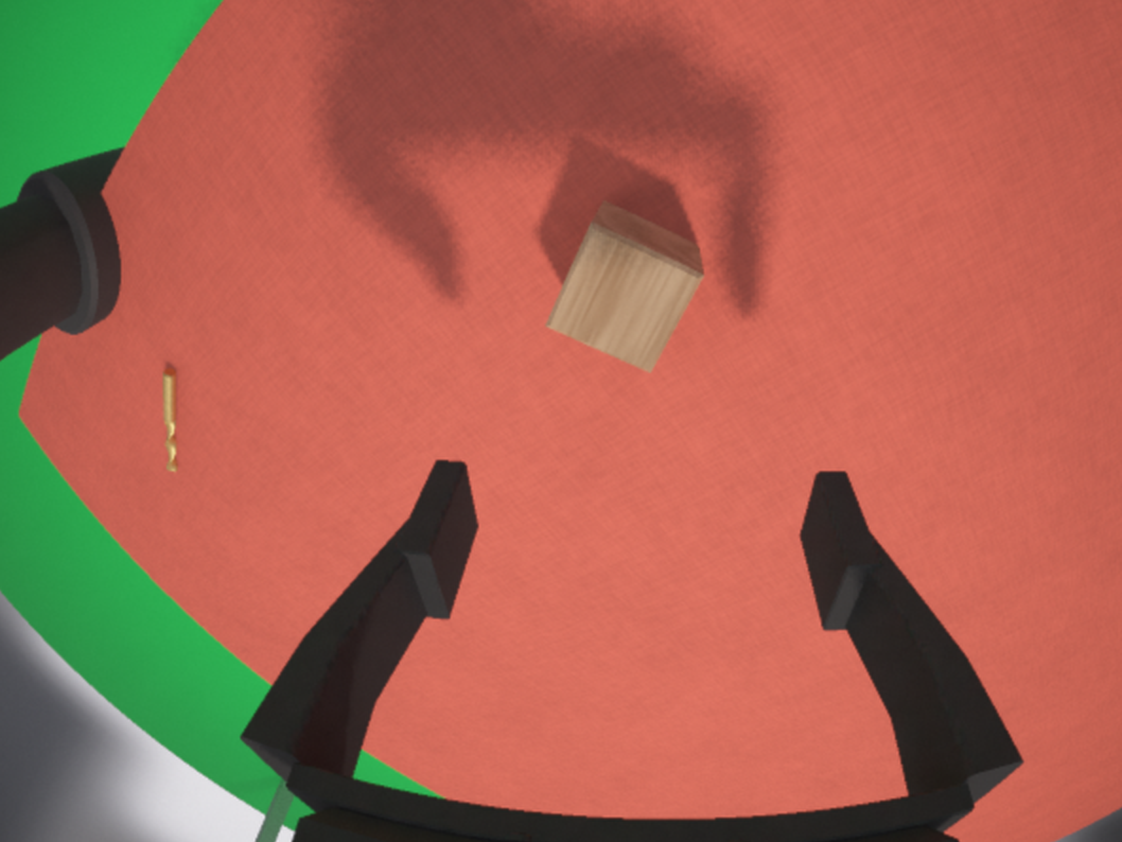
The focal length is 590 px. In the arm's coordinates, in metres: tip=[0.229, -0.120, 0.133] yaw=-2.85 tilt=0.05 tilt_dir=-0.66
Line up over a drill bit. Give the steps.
Drill bit: at (169, 415)
Where the gripper would land: (649, 378)
Gap right in the picture ≈ -0.250 m
Gap up in the picture ≈ -0.036 m
Picture right, in the arm's axes = (cos(yaw), sin(yaw)) = (cos(-2.85), sin(-2.85)) = (-0.958, -0.287)
Picture up, in the arm's axes = (-sin(yaw), cos(yaw)) = (0.287, -0.958)
Move = gap right × picture right + gap up × picture up = -0.250 × (-0.958, -0.287) + (-0.036) × (0.287, -0.958) = (0.229, 0.106) m
New position = tip + move = (0.229, -0.120) + (0.229, 0.106) = (0.458, -0.014) m
Length of the move = √(0.229² + 0.106²) = 0.252 m
Lined up already (within 0.02 m)? 0.252 ≥ 0.02, so no
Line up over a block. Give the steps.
Block: at (627, 286)
Where the gripper would land: (649, 378)
Gap right in the picture ≈ -0.006 m
Gap up in the picture ≈ 0.049 m
Picture right, in the arm's axes = (cos(yaw), sin(yaw)) = (cos(-2.85), sin(-2.85)) = (-0.958, -0.287)
Picture up, in the arm's axes = (-sin(yaw), cos(yaw)) = (0.287, -0.958)
Move = gap right × picture right + gap up × picture up = -0.006 × (-0.958, -0.287) + 0.049 × (0.287, -0.958) = (0.020, -0.045) m
New position = tip + move = (0.229, -0.120) + (0.020, -0.045) = (0.249, -0.165) m
Length of the move = √(0.020² + (-0.045)²) = 0.049 m
Lined up already (within 0.02 m)? 0.049 ≥ 0.02, so no
